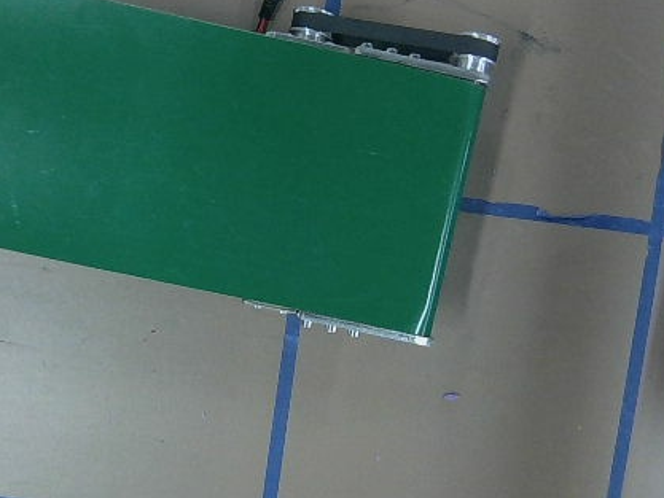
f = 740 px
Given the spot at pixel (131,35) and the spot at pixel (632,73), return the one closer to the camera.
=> Comparing the spot at pixel (131,35) with the spot at pixel (632,73), the nearer to the camera is the spot at pixel (131,35).
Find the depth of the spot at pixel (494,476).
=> From the viewpoint of this photo, the spot at pixel (494,476) is 0.518 meters away.
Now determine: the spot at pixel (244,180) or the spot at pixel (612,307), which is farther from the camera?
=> Depth comparison of the spot at pixel (244,180) and the spot at pixel (612,307): the farther is the spot at pixel (612,307).
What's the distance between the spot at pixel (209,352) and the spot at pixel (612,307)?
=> The straight-line distance between the spot at pixel (209,352) and the spot at pixel (612,307) is 0.279 meters.
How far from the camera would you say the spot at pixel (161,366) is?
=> The spot at pixel (161,366) lies at roughly 0.491 meters from the camera.
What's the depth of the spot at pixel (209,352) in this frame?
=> The estimated depth of the spot at pixel (209,352) from the camera is 0.493 meters.
